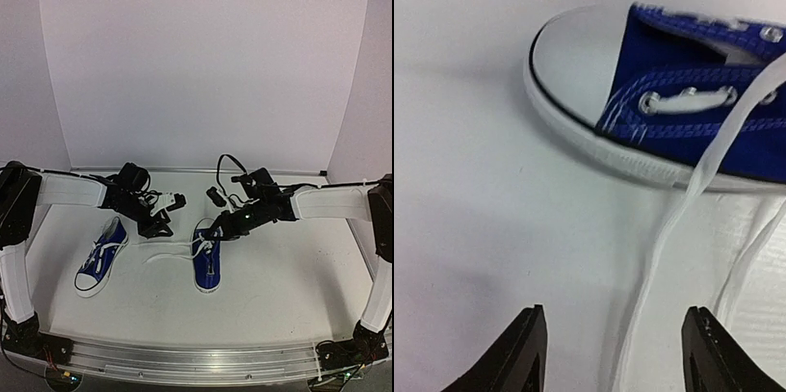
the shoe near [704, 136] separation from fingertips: 8.7 centimeters.
